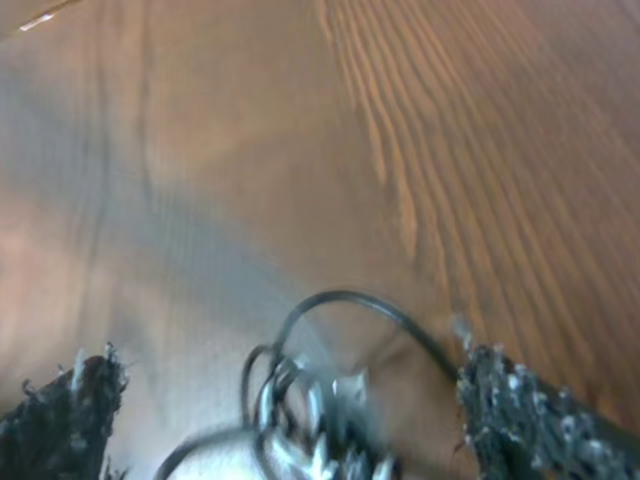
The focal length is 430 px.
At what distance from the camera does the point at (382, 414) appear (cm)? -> About 24.6 cm.
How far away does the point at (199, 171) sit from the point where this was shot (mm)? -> About 365 mm.
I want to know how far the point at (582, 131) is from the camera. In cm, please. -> 28.8 cm, roughly.
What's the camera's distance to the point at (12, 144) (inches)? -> The depth is 18.4 in.
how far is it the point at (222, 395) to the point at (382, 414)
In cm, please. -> About 10.2 cm apart.
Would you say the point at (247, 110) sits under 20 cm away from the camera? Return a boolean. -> false
